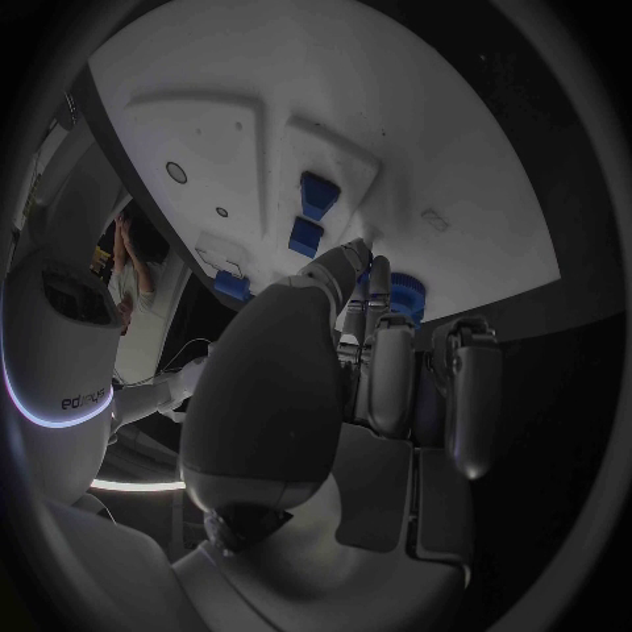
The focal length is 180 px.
**Question:** Estimate the distance from the camera to the spot at x=238, y=279.
A. 17.8 cm
B. 49.3 cm
C. 82.1 cm
D. 29.6 cm
**Answer:** D.

**Question:** What depth would a depth sensor at the camera report for the spot at x=439, y=174?
A. 12.7 cm
B. 7.3 cm
**Answer:** B.

**Question:** Estimate the distance from the camera to the spot at x=167, y=329.
A. 245.5 cm
B. 127.0 cm
**Answer:** B.

**Question:** Which is at less depth: the spot at x=162, y=352 or the spot at x=419, y=250?
A. the spot at x=419, y=250
B. the spot at x=162, y=352
**Answer:** A.

**Question:** Is the spot at x=175, y=348 further away from the camera than the spot at x=286, y=225?
A. No
B. Yes
**Answer:** B.

**Question:** How far does the spot at x=439, y=174 sit from the spot at x=286, y=225?
A. 2.8 cm
B. 5.7 cm
C. 11.4 cm
D. 22.8 cm
**Answer:** C.

